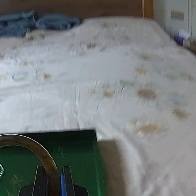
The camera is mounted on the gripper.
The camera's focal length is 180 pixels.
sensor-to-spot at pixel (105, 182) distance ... 274 mm
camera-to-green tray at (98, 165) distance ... 288 mm
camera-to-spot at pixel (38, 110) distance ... 455 mm
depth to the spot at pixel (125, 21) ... 1417 mm
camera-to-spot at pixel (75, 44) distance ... 1070 mm
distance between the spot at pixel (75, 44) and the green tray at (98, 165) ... 907 mm
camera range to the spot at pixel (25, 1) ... 1456 mm
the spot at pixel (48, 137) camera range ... 337 mm
